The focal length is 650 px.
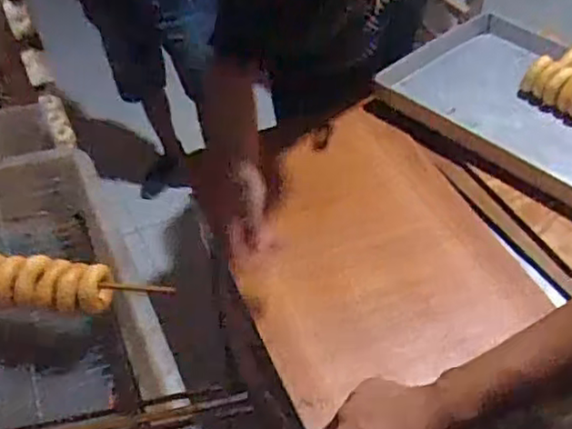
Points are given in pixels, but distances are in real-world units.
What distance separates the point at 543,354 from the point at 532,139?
765 mm

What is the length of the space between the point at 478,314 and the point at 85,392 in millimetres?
584

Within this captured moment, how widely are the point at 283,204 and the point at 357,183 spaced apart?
0.14 meters

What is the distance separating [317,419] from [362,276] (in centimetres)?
24.9

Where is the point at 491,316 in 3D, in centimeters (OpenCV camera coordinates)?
(29.9, 15.1, 93.6)

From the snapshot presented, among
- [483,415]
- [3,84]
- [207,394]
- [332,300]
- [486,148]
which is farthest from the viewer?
[3,84]

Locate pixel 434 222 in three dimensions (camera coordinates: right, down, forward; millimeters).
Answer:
(243, 16, 1073)

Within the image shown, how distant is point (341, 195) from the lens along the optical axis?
44.87 inches

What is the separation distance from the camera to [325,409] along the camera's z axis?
0.88m

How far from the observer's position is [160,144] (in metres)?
1.99

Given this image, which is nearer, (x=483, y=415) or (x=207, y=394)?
(x=483, y=415)

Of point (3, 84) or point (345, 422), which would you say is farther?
point (3, 84)

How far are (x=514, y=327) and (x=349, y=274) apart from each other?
0.26 meters

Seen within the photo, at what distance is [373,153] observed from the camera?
119.9cm

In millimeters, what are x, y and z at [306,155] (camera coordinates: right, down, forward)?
(38, -103, 1203)

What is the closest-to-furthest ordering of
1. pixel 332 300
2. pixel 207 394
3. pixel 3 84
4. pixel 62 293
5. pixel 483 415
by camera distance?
pixel 483 415, pixel 207 394, pixel 62 293, pixel 332 300, pixel 3 84

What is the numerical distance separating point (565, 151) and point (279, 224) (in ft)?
1.74

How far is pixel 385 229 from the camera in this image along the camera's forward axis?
1078mm

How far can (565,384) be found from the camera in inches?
20.52

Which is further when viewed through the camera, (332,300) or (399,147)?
(399,147)

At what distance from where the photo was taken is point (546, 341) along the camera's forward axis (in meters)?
0.53

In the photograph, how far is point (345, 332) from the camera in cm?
95.6

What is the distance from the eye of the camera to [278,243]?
106.6 centimetres
